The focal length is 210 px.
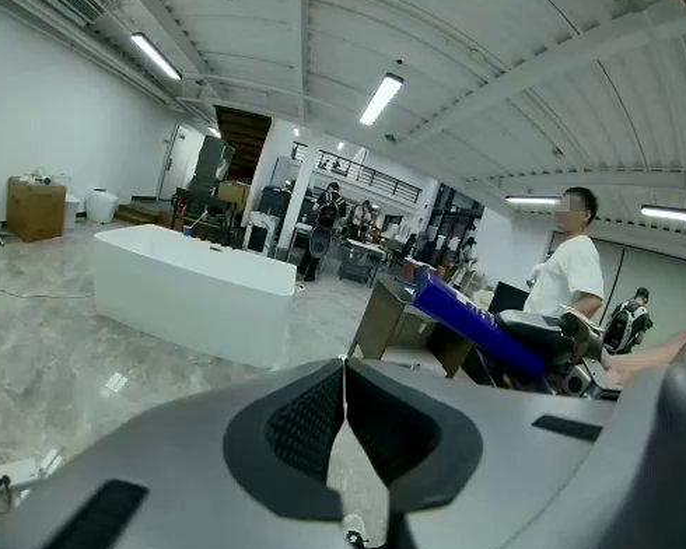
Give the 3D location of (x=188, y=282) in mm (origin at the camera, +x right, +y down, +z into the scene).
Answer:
(-906, 60, 1082)

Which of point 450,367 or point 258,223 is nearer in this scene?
point 450,367

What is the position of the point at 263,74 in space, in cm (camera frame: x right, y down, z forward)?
(-114.8, -285.8, 217.8)

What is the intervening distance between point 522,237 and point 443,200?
7.868 ft

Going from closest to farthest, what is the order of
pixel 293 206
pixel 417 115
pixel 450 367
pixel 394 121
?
pixel 450 367 < pixel 417 115 < pixel 394 121 < pixel 293 206

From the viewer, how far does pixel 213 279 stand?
1109 millimetres

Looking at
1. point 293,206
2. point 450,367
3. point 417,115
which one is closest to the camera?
point 450,367

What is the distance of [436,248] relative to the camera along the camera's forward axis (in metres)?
6.025

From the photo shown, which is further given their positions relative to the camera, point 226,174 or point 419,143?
point 226,174

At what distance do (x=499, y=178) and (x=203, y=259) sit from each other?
4.761 metres

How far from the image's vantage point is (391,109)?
8.177 feet

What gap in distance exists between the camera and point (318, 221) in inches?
120.26

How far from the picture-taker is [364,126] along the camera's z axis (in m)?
3.399

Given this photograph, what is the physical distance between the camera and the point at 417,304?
0.210 m

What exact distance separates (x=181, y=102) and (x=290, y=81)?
2767 mm

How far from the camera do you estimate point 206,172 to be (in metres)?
3.412

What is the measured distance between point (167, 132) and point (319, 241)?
460.6 centimetres

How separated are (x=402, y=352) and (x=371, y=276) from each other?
2825 millimetres

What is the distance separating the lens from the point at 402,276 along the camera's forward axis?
4.386 m

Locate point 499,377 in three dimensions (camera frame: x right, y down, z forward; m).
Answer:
(0.180, 0.123, 0.204)

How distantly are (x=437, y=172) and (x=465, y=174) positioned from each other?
0.587m

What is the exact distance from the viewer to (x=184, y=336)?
117.4cm

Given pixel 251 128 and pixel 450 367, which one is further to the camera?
pixel 251 128
